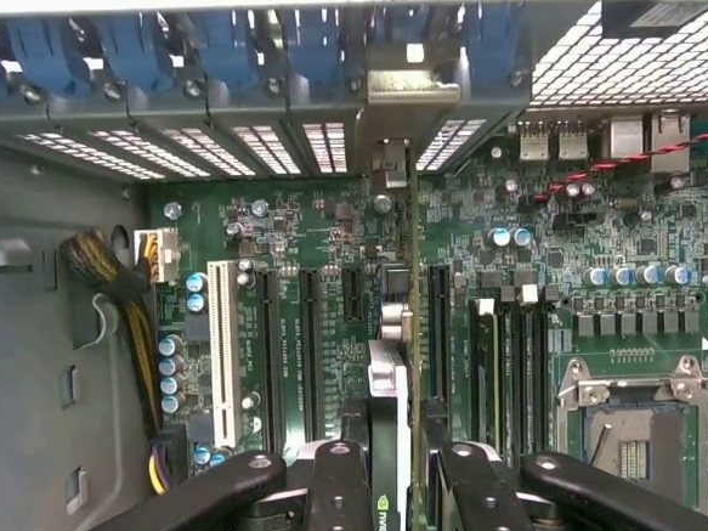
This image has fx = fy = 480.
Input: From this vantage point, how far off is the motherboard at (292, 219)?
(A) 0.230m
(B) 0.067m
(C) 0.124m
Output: A
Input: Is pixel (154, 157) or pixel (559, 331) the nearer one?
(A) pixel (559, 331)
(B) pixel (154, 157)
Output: B
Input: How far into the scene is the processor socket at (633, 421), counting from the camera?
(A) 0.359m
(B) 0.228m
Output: B
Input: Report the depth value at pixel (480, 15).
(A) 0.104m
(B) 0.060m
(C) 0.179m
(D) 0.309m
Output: A
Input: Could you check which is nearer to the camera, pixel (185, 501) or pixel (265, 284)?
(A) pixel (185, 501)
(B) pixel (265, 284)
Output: A
